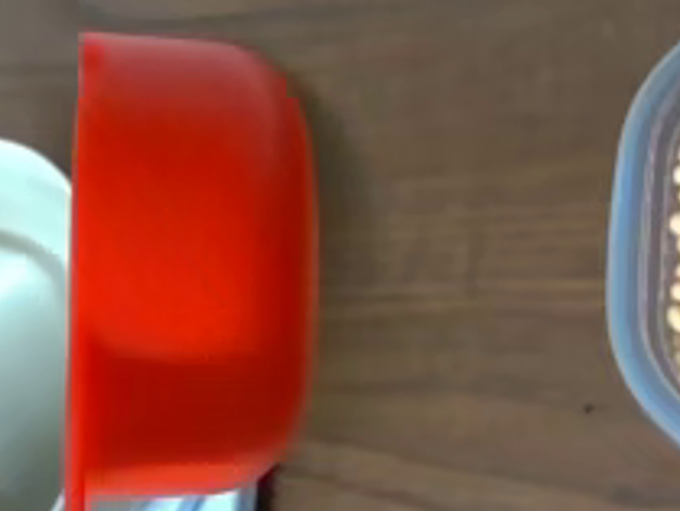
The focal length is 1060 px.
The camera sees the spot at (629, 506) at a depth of 329 millimeters.
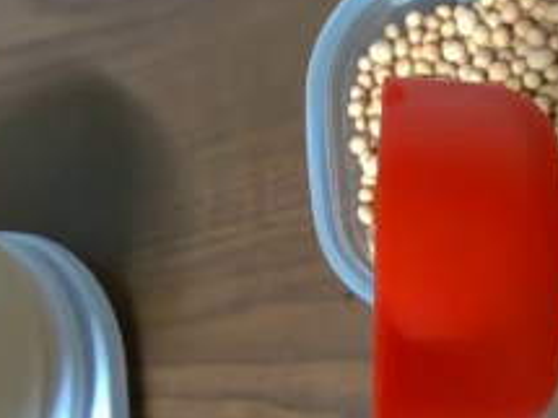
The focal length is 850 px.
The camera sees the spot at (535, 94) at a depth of 256 millimeters.
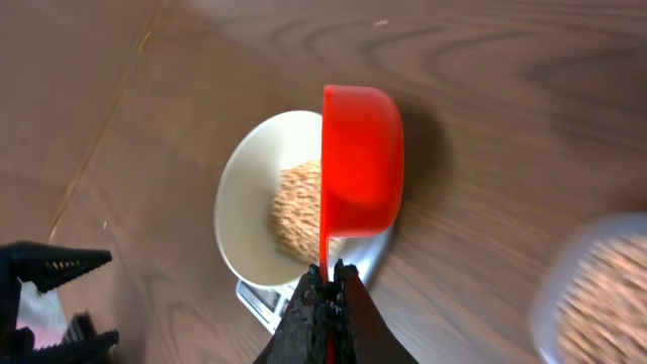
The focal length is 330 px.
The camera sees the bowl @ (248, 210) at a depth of 369 millimeters.
